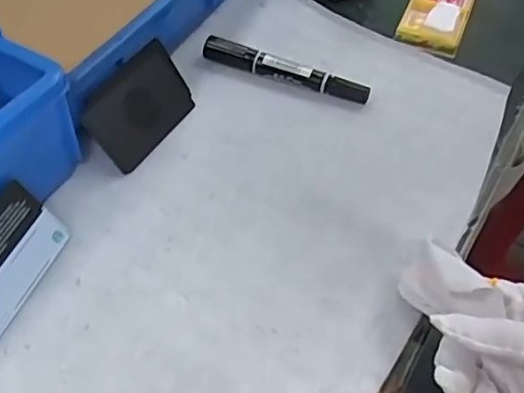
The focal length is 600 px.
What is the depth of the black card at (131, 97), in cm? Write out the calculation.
Edges: (98, 144), (176, 66)
Actual size across the line of sight ≈ 8.6 cm
Size in the image = √((176 − 98)² + (144 − 66)²) = 110 px
Depth = focal length × actual size ÷ size in the image = 600 × 8.6 ÷ 110 = 46.9 cm
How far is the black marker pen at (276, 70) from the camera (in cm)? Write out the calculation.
Edges: (204, 44), (368, 98)
Actual size across the line of sight ≈ 14.4 cm
Size in the image = √((368 − 204)² + (98 − 44)²) = 173 px
Depth = focal length × actual size ÷ size in the image = 600 × 14.4 ÷ 173 = 49.9 cm
